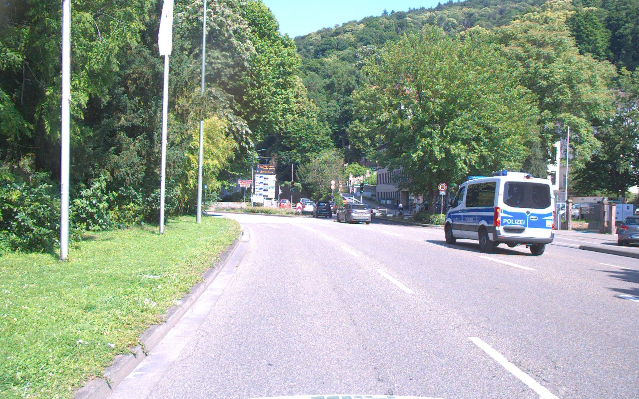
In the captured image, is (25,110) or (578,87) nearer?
(25,110)

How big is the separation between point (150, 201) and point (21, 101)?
935 cm

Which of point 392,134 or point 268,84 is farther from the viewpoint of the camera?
point 268,84

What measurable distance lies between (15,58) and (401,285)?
30.0 feet

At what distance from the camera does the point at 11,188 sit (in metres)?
10.8

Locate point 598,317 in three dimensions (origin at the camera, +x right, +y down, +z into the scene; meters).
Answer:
(3.66, 1.54, 7.17)

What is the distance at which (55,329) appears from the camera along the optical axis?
528 centimetres

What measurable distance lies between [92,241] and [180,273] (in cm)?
708

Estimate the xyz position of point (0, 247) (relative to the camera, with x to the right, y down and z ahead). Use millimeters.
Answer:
(-6451, 967, 10691)

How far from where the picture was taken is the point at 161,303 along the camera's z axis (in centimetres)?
688

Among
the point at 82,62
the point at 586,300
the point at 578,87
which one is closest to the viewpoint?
the point at 586,300

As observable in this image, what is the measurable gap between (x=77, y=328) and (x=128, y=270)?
13.7 ft

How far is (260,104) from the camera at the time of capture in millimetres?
69909

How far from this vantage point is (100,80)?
12.9m

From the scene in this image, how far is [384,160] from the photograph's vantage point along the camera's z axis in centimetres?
4221

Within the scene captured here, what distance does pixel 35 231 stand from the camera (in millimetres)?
11202

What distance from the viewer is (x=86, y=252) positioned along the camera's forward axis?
1218cm

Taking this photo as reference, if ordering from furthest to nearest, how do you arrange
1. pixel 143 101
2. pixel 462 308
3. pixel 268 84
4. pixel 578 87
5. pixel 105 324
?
pixel 268 84 → pixel 578 87 → pixel 143 101 → pixel 462 308 → pixel 105 324

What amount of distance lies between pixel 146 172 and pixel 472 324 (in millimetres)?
16615

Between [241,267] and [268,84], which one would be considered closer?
[241,267]

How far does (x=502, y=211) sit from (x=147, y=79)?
41.7 ft

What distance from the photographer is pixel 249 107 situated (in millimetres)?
69822

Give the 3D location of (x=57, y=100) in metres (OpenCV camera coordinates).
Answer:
(-5.96, -2.03, 12.00)
